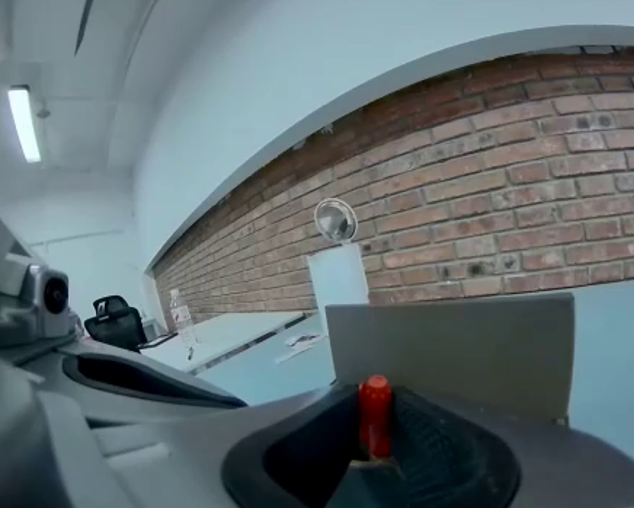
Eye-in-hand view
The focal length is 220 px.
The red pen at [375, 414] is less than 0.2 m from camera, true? Yes
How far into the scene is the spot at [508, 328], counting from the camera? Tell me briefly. It's roughly 0.072 m from the lens.
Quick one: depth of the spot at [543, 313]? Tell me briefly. It's about 0.060 m away.
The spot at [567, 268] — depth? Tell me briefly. Estimated at 0.316 m.
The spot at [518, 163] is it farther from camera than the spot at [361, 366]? Yes
